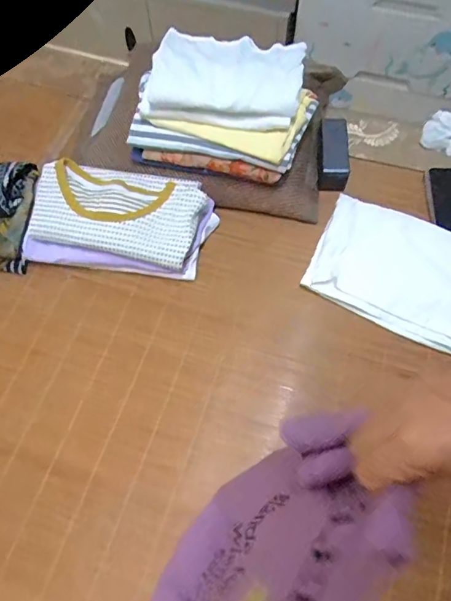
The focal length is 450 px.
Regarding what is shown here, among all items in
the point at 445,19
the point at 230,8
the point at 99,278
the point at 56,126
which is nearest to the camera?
the point at 99,278

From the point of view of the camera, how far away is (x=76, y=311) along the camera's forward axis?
75.1 cm

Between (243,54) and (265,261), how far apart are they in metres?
0.334

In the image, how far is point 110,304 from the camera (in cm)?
75.1

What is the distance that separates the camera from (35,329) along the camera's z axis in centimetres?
74.4

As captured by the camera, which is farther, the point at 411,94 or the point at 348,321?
the point at 411,94

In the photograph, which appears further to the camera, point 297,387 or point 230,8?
point 230,8

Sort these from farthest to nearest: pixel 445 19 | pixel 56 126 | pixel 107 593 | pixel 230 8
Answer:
pixel 230 8, pixel 445 19, pixel 56 126, pixel 107 593

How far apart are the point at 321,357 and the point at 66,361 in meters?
0.404

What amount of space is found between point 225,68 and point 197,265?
0.309m

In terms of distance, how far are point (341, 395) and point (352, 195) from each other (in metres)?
0.356

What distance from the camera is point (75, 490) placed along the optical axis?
2.108 ft

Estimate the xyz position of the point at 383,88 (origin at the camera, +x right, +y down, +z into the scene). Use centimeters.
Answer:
(43.0, -57.5, 122.9)

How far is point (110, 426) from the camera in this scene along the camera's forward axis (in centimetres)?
67.6

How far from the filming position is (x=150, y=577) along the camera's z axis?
1.937 ft

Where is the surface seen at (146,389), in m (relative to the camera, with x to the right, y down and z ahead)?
(-0.121, 0.136, 0.693)

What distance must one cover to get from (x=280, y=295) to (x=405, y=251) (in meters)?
0.211

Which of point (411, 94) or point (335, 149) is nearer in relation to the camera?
point (335, 149)

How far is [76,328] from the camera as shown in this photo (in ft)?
2.433

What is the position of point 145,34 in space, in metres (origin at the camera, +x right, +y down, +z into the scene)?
(-0.241, -0.805, 1.367)

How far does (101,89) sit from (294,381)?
74.6 centimetres

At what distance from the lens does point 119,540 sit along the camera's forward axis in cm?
61.1

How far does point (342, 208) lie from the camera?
2.579 feet
